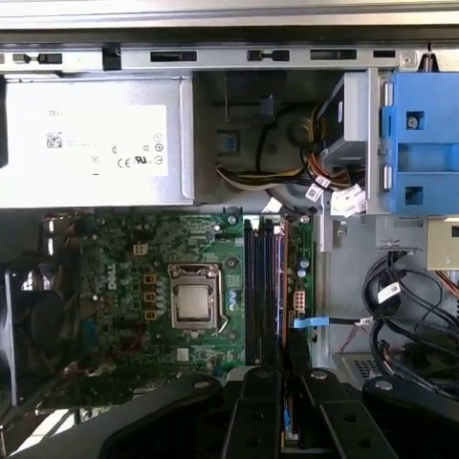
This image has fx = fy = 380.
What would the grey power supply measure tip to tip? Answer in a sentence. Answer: Based on the photo, the length of the grey power supply is estimated at 0.107 m.
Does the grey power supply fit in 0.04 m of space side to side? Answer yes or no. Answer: no
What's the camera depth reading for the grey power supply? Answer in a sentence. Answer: From the viewpoint of this photo, the grey power supply is 0.231 m away.
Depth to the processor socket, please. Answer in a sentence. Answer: The camera depth at the processor socket is 0.379 m.
